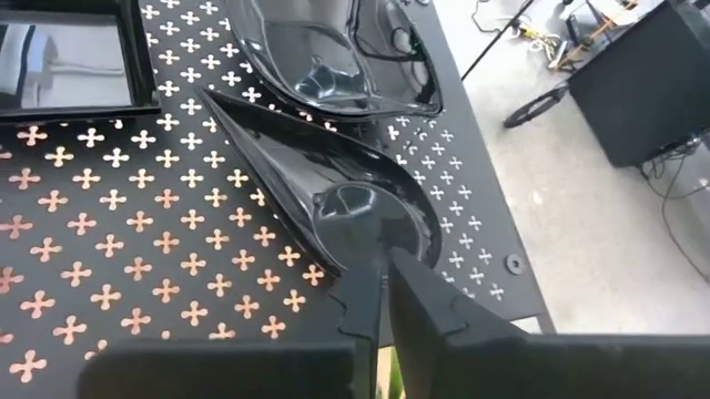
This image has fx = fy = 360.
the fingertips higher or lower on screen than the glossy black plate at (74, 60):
lower
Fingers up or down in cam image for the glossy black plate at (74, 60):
up
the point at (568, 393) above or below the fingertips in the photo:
below
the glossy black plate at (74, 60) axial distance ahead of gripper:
4.5 cm
